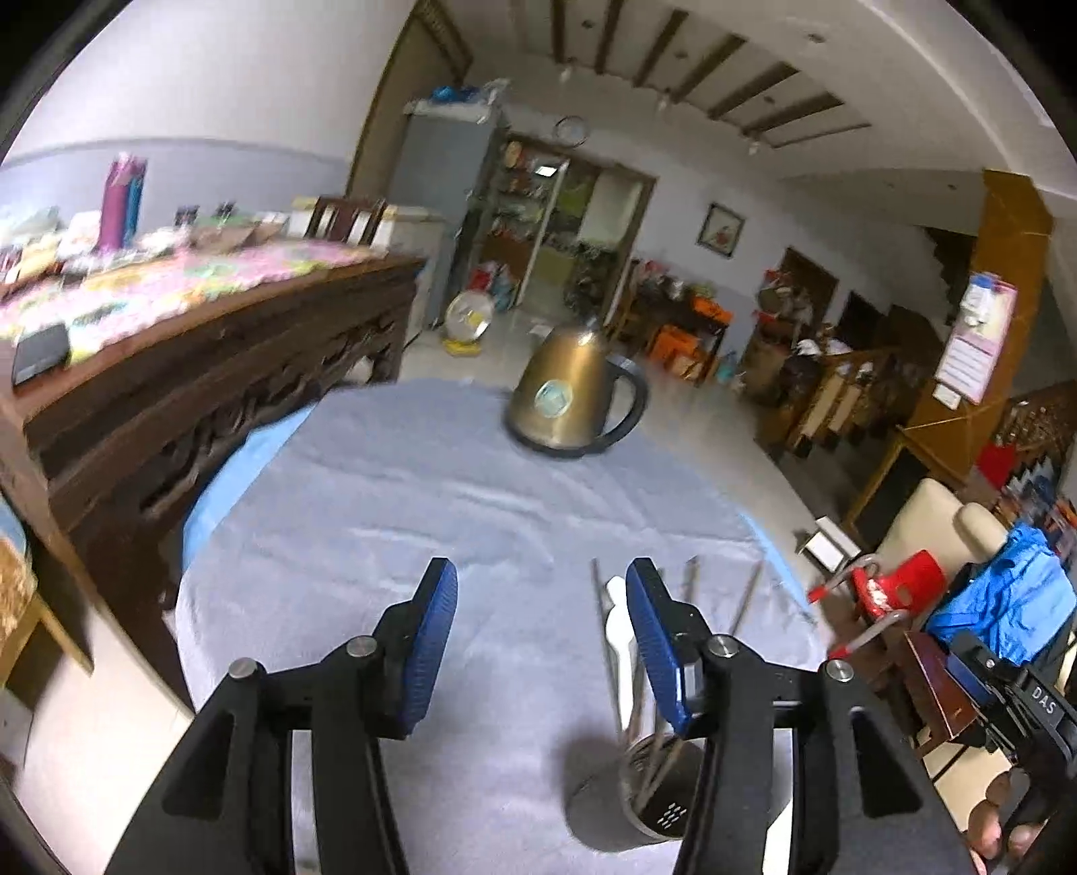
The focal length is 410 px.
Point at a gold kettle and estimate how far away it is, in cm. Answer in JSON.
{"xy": [559, 408], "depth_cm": 63.2}
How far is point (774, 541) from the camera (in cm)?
185.5
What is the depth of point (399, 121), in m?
1.997
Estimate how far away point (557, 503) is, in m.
0.571
